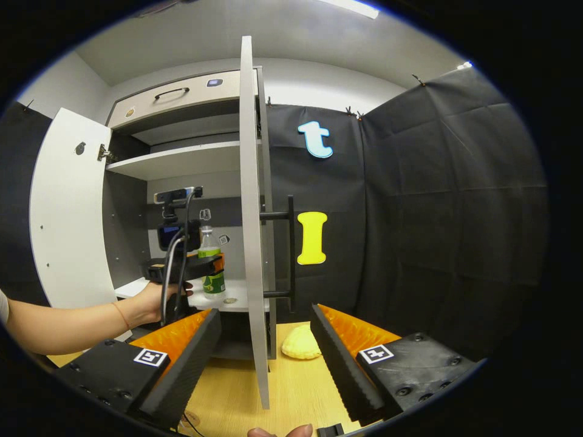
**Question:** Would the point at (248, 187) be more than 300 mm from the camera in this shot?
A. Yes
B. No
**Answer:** B.

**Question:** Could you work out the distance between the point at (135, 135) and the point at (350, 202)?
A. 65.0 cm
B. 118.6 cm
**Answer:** B.

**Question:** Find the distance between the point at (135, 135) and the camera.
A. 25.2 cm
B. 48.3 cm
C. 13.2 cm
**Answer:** B.

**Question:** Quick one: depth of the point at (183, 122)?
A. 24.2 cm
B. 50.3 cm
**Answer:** B.

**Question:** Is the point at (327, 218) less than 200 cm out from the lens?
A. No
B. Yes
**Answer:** B.

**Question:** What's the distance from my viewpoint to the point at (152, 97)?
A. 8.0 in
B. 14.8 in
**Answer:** B.

